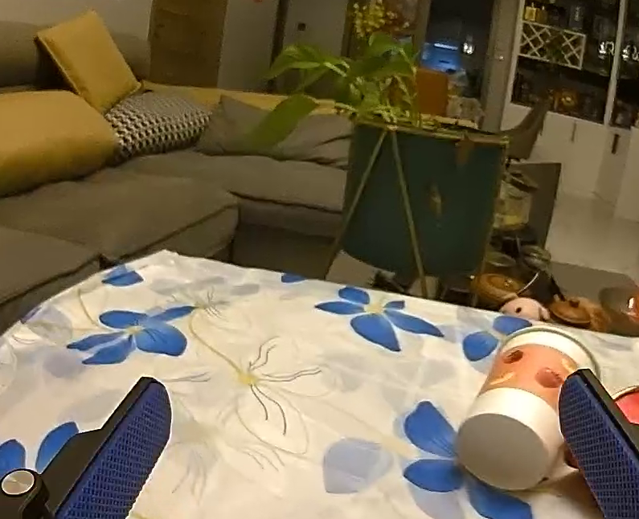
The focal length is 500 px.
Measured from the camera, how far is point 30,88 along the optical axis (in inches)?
53.24

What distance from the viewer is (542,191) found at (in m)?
1.871

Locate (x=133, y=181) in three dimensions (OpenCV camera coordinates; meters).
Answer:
(-0.535, -0.220, 1.322)

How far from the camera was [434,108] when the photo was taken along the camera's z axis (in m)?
2.792

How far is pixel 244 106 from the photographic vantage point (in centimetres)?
193.1

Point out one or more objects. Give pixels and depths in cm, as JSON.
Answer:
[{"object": "white cup", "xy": [520, 417], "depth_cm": 20.2}]

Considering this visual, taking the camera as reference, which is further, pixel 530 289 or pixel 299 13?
pixel 299 13

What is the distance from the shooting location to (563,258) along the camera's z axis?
242.2cm

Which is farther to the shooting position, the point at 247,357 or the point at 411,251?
the point at 411,251

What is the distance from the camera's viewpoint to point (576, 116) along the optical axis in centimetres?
410.7

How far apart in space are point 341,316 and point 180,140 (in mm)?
1623

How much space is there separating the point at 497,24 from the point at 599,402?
492.6 cm

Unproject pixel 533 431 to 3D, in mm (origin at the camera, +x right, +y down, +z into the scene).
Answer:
(96, 79, 198)

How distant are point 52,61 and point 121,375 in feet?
5.182

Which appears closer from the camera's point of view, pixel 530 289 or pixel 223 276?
pixel 223 276

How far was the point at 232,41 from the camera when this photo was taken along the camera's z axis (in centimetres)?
329.1

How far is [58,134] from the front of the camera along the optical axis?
1228 millimetres

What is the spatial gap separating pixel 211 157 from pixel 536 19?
3.845 m
